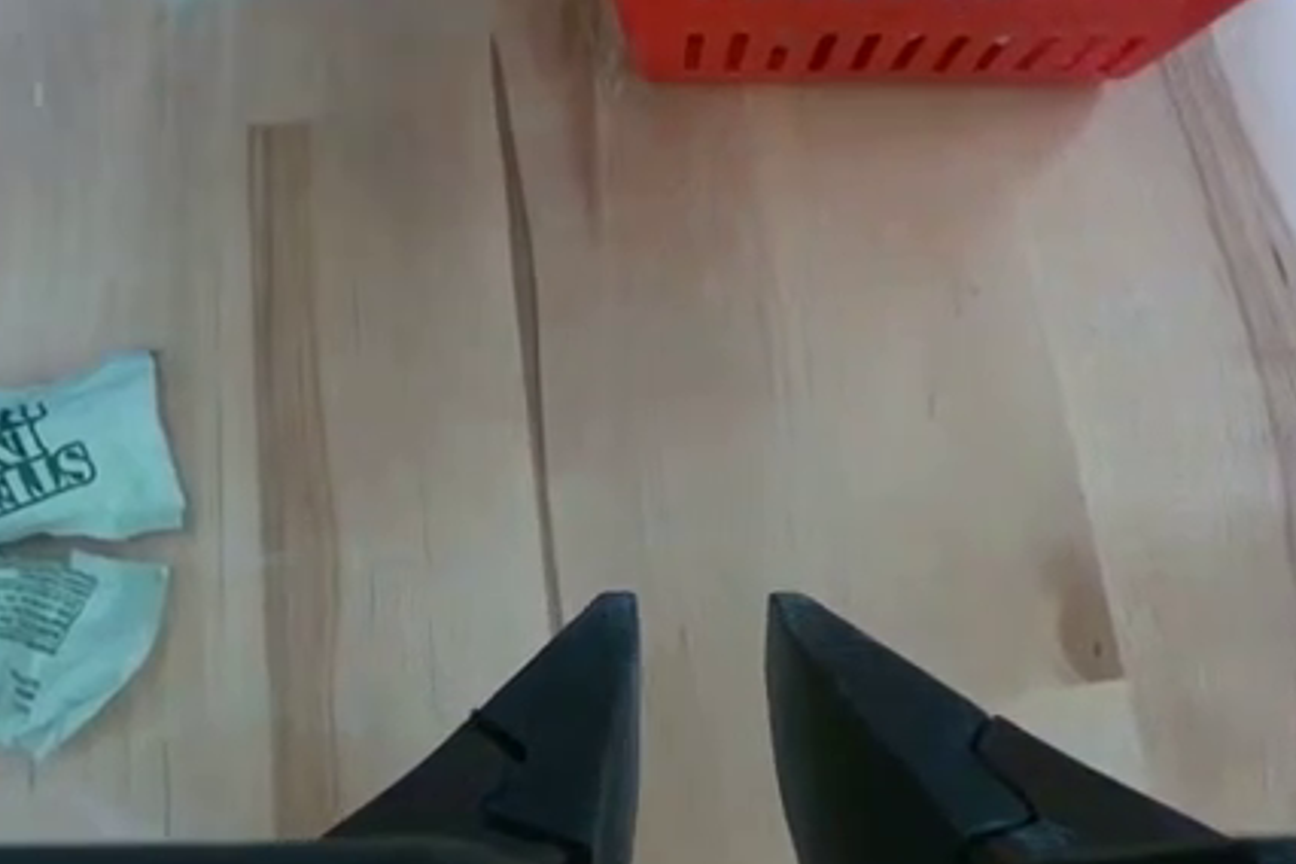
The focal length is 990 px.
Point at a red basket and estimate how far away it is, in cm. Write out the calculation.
Position in the image: (740, 7)
Edges: (619, 9), (1227, 9)
Size in pixels = 1227 - 619 = 608 px
Actual size ≈ 9.0 cm
Depth = focal length × actual size / size in pixels = 990 × 9.0 / 608 = 14.7 cm
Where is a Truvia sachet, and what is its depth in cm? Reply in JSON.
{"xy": [31, 463], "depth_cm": 14.9}
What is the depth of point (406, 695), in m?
0.150
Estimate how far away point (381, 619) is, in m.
0.152
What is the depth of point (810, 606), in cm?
10.3
